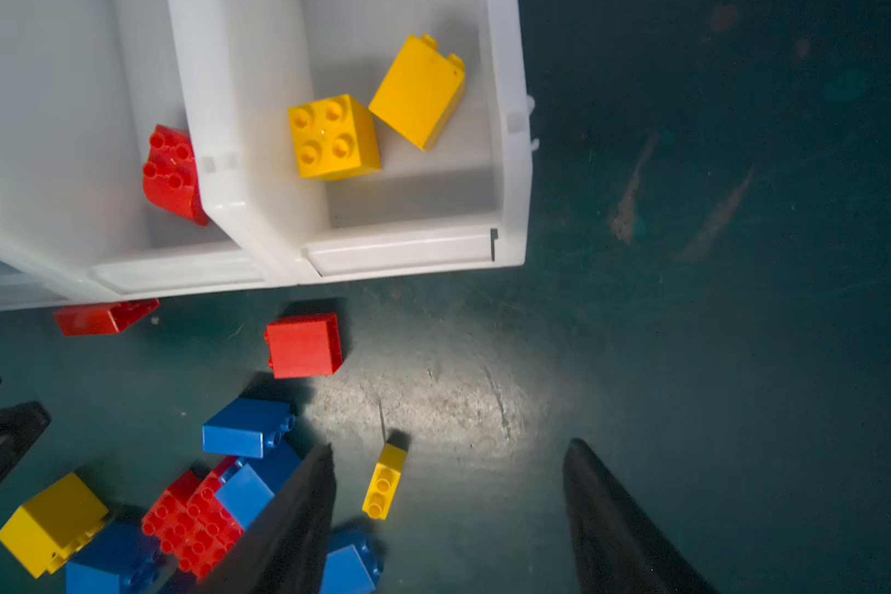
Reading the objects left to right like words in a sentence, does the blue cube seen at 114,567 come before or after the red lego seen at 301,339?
before

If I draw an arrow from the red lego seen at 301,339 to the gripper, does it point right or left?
right

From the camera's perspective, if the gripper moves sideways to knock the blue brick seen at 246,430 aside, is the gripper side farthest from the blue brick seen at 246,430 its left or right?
right

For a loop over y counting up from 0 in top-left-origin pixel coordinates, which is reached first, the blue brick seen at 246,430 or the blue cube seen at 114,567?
the blue brick

